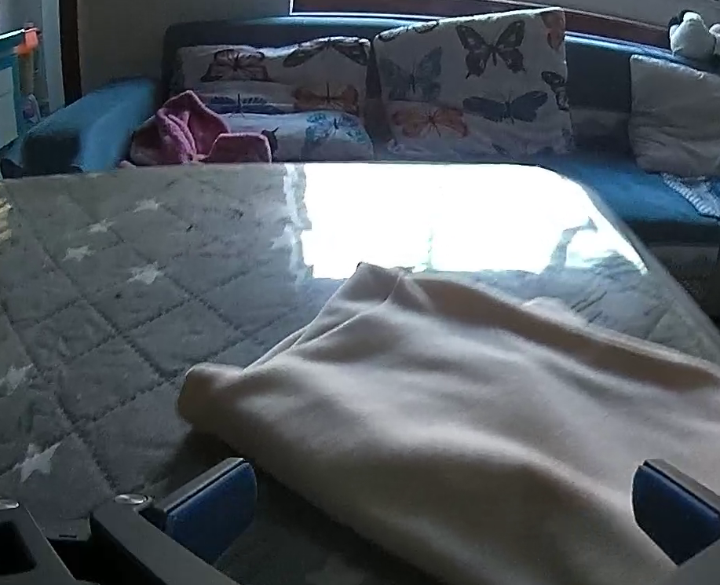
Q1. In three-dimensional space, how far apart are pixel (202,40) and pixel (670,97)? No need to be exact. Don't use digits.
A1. one hundred sixty-one centimetres

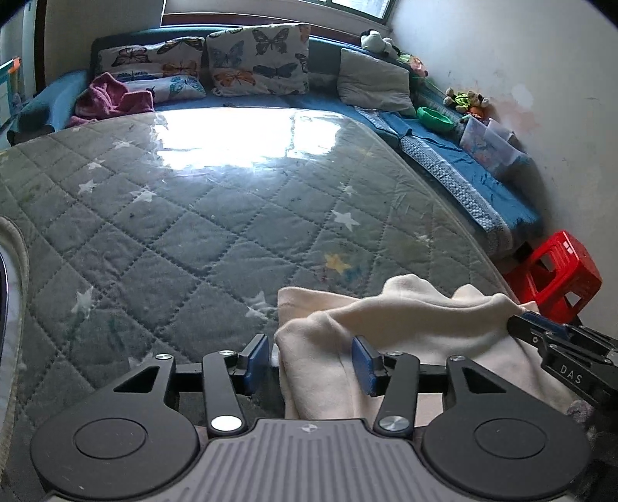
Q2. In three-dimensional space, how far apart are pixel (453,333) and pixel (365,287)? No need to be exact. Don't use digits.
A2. eight centimetres

